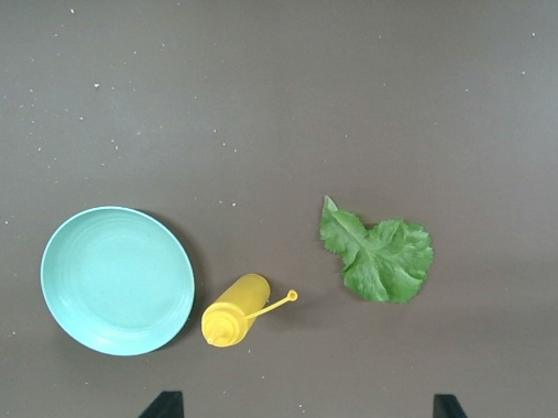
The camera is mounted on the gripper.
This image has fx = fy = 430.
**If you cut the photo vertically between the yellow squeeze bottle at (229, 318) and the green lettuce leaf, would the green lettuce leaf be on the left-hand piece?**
No.

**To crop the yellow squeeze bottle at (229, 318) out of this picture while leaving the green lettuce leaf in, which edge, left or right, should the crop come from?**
Left.

